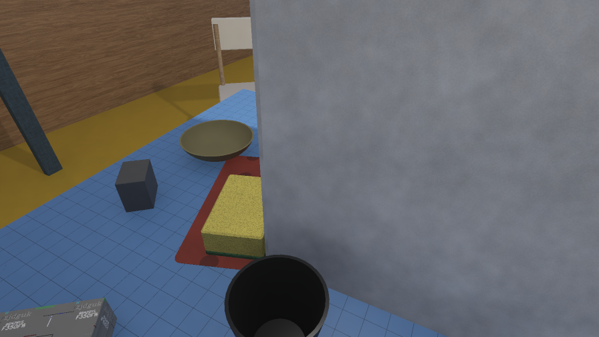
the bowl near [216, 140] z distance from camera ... 590 mm
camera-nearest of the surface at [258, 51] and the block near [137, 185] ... The surface at [258, 51]
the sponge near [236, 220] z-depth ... 372 mm
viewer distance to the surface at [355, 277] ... 319 mm
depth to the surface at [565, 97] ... 166 mm
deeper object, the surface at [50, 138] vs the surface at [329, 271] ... The surface at [50, 138]
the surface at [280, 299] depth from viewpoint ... 302 mm
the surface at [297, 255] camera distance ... 341 mm
